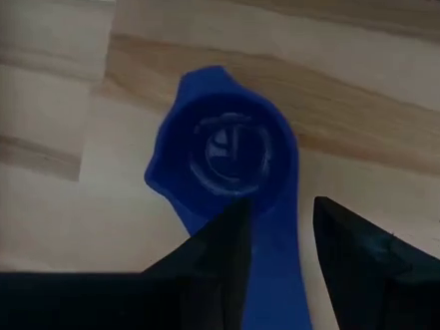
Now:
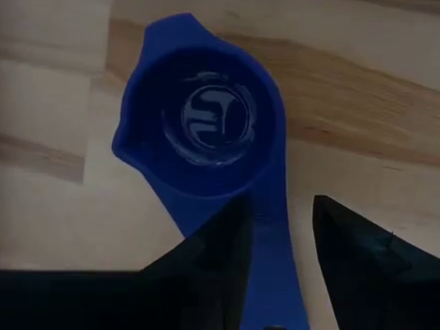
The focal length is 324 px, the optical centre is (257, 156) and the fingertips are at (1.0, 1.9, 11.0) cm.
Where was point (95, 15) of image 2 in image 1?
[96, 30]
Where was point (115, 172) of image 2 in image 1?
[112, 173]
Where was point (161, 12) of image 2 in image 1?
[156, 29]
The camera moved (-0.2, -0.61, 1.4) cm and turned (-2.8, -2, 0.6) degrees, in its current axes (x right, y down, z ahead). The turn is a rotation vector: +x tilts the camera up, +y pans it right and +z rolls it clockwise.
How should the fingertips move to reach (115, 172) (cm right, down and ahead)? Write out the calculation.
Match in image 1: (112, 173)
Lens distortion: small
Without the rotation = (112, 173) rotated by (2.8, 2, -0.6) degrees = (126, 158)
Shift in y = 158 - 172 = -14 px
Pixels from centre = 158 - 156 = 2 px
Depth = (focal length * move down - pixels from centre * move ahead) / shift = (324 * (-0.61) - 2 * 1.4) / (-14) = (-197.64 - 2.8) / (-14) = -200.44 / (-14) = 14.3 cm
Right of the camera = (x - centre x) * depth / focal length = (115 - 257) * 14.3 / 324 = -6.3 cm
Down from the camera = (y - centre y) * depth / focal length = (172 - 156) * 14.3 / 324 = 0.7 cm
Offset = (right, down, depth) - fingertips = (-6.3, 0.7, 14.3) - (1.0, 1.9, 11.0) = (-7.3, -1.2, 3.3) cm
Between the fingers? no
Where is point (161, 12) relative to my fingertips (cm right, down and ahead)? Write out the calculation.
Match in image 1: (156, 29)
Lens distortion: small
Without the rotation = (156, 29) rotated by (2.8, 2, -0.6) degrees = (165, 13)
Shift in x = 165 - 161 = 4 px, too small to triangulate
Depth: about 12.1 cm
Right of the camera = (x - centre x) * depth / focal length = (161 - 257) * 12.1 / 324 = -3.6 cm
Down from the camera = (y - centre y) * depth / focal length = (12 - 156) * 12.1 / 324 = -5.4 cm
Offset = (right, down, depth) - fingertips = (-3.6, -5.4, 12.1) - (1.0, 1.9, 11.0) = (-4.6, -7.3, 1.1) cm
Between the fingers? no
